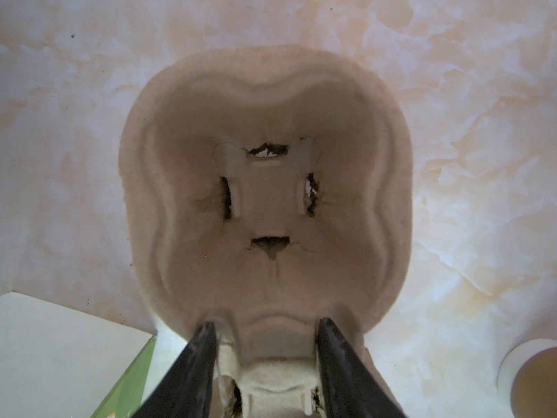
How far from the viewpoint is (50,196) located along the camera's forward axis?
0.507 feet

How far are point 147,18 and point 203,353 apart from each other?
0.18 m

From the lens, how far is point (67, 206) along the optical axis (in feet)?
0.51

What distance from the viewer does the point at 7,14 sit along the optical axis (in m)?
0.14

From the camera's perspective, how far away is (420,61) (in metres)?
0.16

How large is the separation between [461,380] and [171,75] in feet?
0.86

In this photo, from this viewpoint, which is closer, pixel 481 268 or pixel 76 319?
pixel 76 319

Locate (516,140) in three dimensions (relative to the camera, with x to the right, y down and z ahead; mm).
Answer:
(163, -44, 168)

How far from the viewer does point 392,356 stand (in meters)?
0.18

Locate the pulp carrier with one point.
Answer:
[266,188]

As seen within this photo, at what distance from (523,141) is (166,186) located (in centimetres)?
22.8

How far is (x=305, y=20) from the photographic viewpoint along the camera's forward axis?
149 millimetres

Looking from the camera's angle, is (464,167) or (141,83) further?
(464,167)

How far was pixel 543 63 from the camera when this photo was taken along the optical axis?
0.16m

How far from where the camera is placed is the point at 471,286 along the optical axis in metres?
0.18

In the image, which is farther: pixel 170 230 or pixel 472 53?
pixel 472 53

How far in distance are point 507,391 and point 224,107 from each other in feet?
0.87

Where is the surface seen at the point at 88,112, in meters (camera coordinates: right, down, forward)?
(-0.129, -0.061, 0.149)
